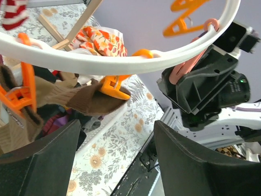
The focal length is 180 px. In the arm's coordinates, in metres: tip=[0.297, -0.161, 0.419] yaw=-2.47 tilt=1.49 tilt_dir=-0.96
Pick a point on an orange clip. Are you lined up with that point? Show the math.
Orange clip: pixel (113, 87)
Going straight down, the gripper lands at: (17, 183)
Gap right in the image ~ -0.006 m, ignoring height (the point only appears right of the landing spot because of the viewpoint)
Gap up in the image ~ 0.033 m
Image right, in the arm's axes = (cos(yaw), sin(yaw)) = (cos(-2.47), sin(-2.47)) = (-0.783, -0.622)
Image up, in the arm's axes = (-sin(yaw), cos(yaw)) = (0.622, -0.783)
Move = gap right * image right + gap up * image up = -0.006 * (-0.783, -0.622) + 0.033 * (0.622, -0.783) = (0.025, -0.022) m
Target = tip + move = (0.297, -0.161) + (0.025, -0.022) = (0.322, -0.183) m
Length of the move = sqrt(0.025**2 + (-0.022)**2) = 0.033 m
Lined up (within 0.02 m)? 0.033 >= 0.02, so no
